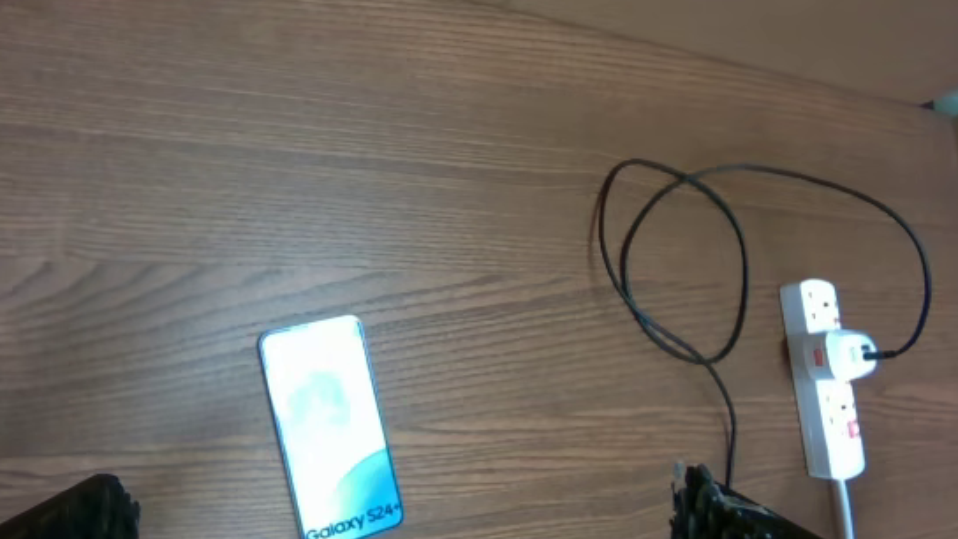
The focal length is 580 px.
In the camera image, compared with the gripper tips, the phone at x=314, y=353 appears higher.
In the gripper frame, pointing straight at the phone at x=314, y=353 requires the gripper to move down.
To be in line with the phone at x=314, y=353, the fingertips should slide 68 mm to the left.
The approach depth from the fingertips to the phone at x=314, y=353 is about 284 mm.
